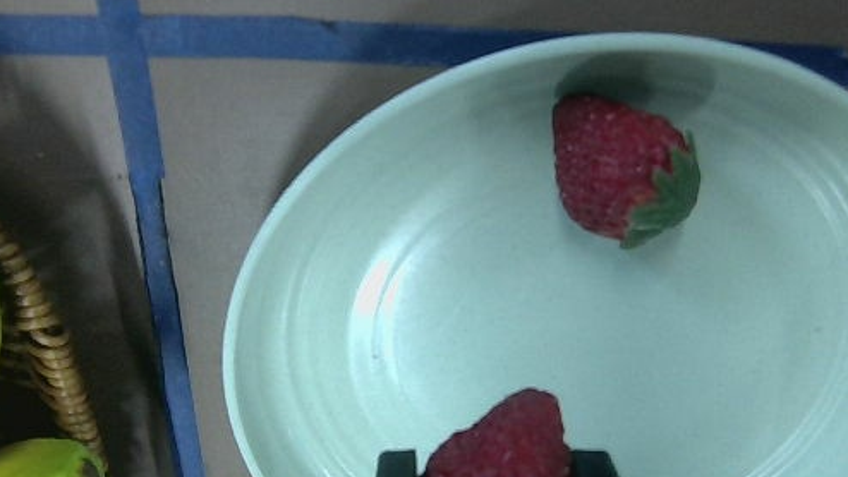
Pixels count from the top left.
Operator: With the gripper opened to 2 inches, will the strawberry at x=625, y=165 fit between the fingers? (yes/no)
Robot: Yes
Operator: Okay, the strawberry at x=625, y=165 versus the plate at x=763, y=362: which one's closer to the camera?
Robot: strawberry
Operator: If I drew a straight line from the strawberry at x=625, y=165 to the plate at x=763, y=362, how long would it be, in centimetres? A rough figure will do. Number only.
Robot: 9
